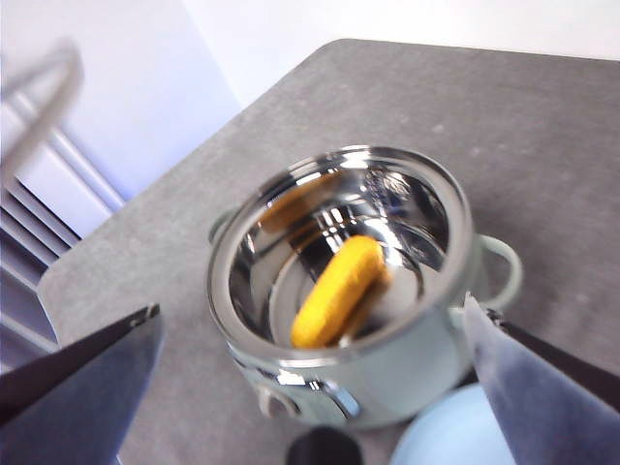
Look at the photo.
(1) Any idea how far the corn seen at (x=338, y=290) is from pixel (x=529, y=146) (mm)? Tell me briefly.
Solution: Straight-line distance, the corn seen at (x=338, y=290) to pixel (x=529, y=146): 326mm.
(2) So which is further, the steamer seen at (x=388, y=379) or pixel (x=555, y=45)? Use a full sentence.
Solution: Between the steamer seen at (x=388, y=379) and pixel (x=555, y=45), the one lying at greater depth is pixel (x=555, y=45).
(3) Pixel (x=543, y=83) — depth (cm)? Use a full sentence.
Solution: In this image, the depth of pixel (x=543, y=83) is roughly 61.3cm.
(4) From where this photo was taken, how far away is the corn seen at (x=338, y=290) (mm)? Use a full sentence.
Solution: In camera coordinates, the corn seen at (x=338, y=290) has a depth of 401mm.
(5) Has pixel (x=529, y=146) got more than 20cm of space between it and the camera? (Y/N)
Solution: Y
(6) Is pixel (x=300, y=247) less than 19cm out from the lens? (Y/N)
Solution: N
